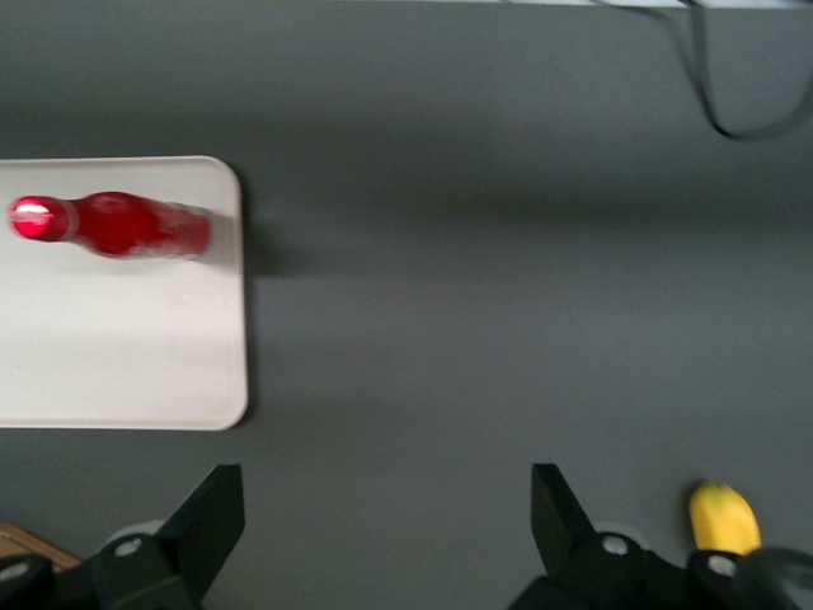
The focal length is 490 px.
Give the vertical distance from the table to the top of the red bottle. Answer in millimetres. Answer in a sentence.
It reaches 188 millimetres.
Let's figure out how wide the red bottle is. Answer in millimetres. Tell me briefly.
About 47 millimetres across.
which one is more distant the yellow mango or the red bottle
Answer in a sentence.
The yellow mango is the farther one.
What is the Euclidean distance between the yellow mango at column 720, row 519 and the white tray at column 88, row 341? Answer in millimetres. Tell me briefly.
Just about 634 millimetres.
